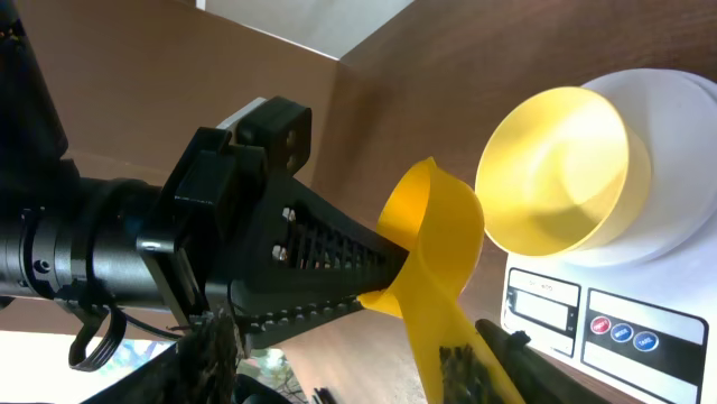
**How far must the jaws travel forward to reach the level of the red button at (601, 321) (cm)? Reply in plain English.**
The along-axis distance from the fingertips to the red button at (601, 321) works out to 12.7 centimeters.

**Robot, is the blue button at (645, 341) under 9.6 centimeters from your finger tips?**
No

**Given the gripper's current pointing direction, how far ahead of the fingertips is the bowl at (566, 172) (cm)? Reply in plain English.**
The approach-axis offset between the TCP and the bowl at (566, 172) is 19.2 centimeters.

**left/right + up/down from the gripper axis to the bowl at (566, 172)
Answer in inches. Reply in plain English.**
The sideways and vertical offset from the gripper's axis to the bowl at (566, 172) is 6.4 inches to the right and 0.9 inches down.

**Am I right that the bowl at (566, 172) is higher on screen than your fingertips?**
Yes.

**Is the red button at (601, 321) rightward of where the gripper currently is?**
Yes

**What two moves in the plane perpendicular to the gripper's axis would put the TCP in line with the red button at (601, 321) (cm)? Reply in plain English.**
In the gripper's own frame, pointing the fingers straight at the red button at (601, 321) calls for a shift of 17.3 centimeters to the right and 11.2 centimeters down.

